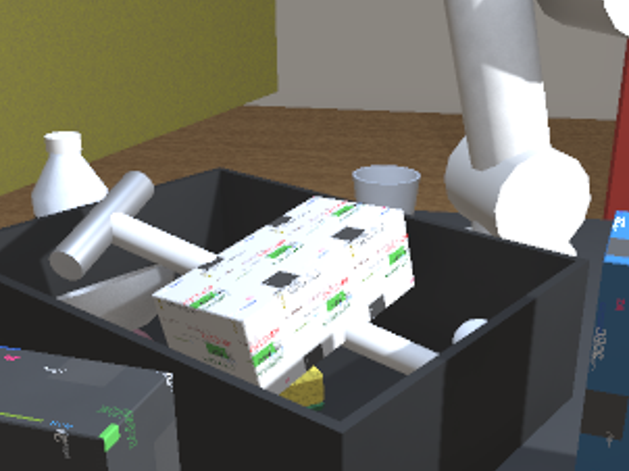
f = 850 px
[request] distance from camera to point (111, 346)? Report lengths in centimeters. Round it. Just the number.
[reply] 53
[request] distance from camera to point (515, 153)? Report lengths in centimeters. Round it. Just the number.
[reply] 82
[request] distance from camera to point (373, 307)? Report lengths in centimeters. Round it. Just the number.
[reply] 66
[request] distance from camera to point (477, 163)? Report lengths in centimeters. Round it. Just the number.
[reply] 85
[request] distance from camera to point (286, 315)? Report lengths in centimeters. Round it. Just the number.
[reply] 59
